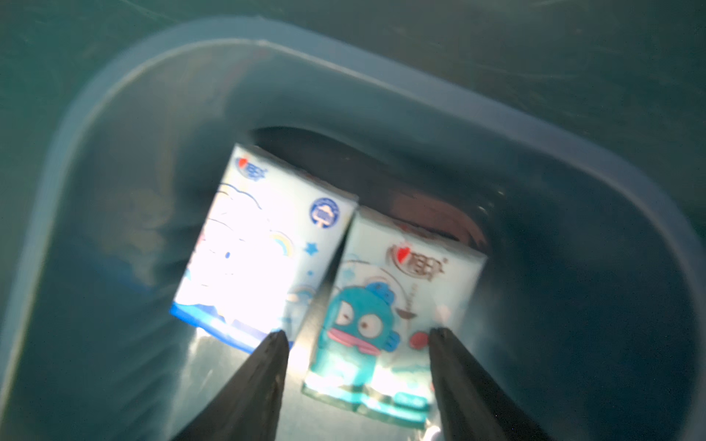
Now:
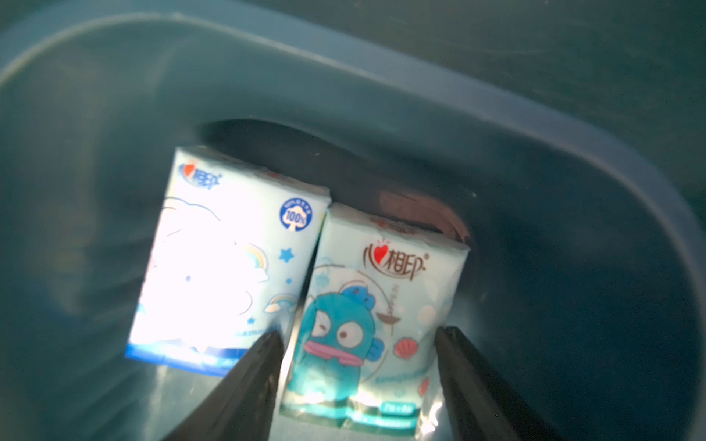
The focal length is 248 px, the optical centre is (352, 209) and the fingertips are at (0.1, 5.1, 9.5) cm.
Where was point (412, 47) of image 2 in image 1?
[450, 70]
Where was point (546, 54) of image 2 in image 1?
[576, 79]
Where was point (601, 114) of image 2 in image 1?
[628, 136]
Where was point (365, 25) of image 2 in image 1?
[407, 49]
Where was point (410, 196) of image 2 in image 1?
[430, 203]
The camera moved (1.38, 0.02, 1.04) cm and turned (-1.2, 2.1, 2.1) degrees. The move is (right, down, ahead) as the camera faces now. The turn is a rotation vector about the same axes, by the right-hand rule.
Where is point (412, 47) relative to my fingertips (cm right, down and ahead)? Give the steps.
In image 1: (450, 70)
Lens distortion: small
With the camera's turn undone = (450, 70) rotated by (1.2, -2.1, -2.1) degrees = (436, 62)
Disparity in x = 436 - 412 = 24 px
Pixels from centre = 436 - 352 = 84 px
Depth = (focal length * move right - pixels from centre * move ahead) / disparity = (248 * 1.38 - 84 * 1.04) / 24 = (342.24 - 87.36) / 24 = 254.88 / 24 = 10.6 cm
Right of the camera ~ 2.6 cm
Down from the camera ~ -6.4 cm
From the fingertips = (right, down, depth) - fingertips = (2.6, -6.4, 10.6) - (0.1, 5.1, 9.5) = (2.5, -11.5, 1.1) cm
Is that point where the fingertips would close? no
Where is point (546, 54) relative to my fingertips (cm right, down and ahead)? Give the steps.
In image 1: (576, 79)
Lens distortion: small
With the camera's turn undone = (576, 79) rotated by (1.2, -2.1, -2.1) degrees = (558, 69)
Disparity in y = 69 - 54 = 15 px
Pixels from centre = 69 - 209 = -140 px
Depth = (focal length * move down - pixels from centre * move ahead) / disparity = (248 * 0.02 - (-140) * 1.04) / 15 = (4.96 - (-145.6)) / 15 = 150.56 / 15 = 10.0 cm
Right of the camera ~ 7.8 cm
Down from the camera ~ -5.8 cm
From the fingertips = (right, down, depth) - fingertips = (7.8, -5.8, 10.0) - (0.1, 5.1, 9.5) = (7.7, -10.9, 0.5) cm
Is that point where the fingertips would close? no
